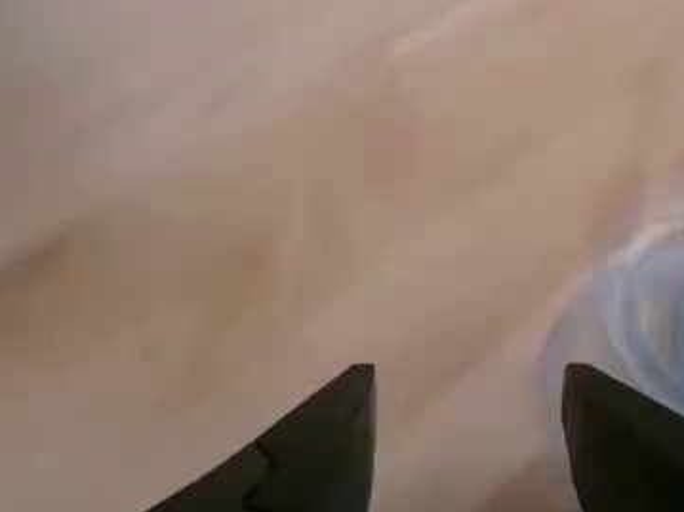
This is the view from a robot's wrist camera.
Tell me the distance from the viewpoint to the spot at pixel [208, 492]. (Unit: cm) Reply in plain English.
Approximately 6.4 cm.
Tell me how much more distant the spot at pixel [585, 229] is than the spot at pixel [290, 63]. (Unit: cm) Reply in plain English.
By about 5.3 cm.
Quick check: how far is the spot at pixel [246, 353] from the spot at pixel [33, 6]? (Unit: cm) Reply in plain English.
8.3 cm or so.
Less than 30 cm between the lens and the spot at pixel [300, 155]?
Yes
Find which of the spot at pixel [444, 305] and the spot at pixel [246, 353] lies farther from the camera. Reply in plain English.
The spot at pixel [444, 305] sits farther back.
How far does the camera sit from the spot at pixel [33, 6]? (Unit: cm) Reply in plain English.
I'd say 12.4 cm.
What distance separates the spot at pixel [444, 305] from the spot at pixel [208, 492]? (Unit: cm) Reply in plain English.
It's about 12.4 cm.
